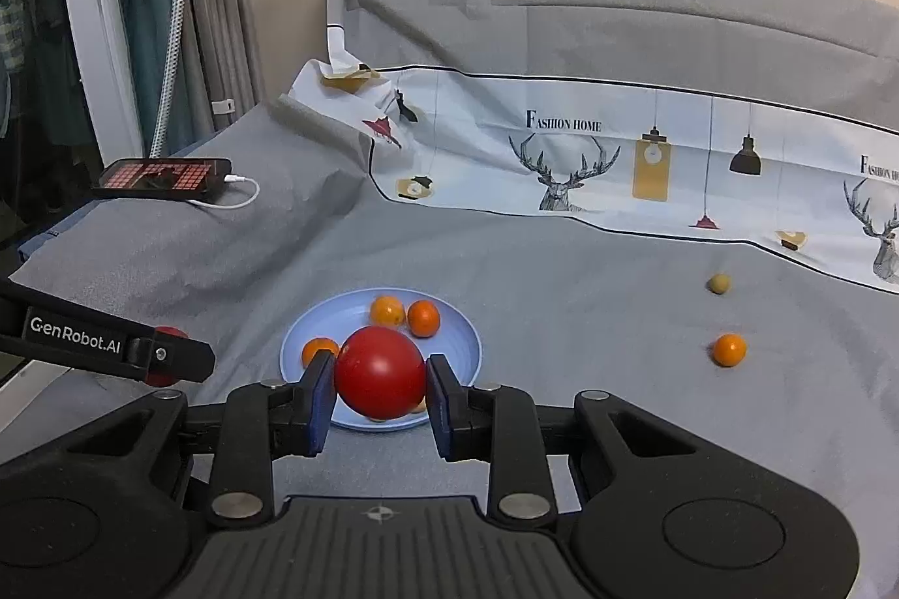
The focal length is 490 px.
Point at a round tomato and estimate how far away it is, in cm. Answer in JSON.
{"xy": [380, 381], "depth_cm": 12.6}
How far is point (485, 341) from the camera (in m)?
0.505
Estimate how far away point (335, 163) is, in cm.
65.2
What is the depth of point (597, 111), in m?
0.702
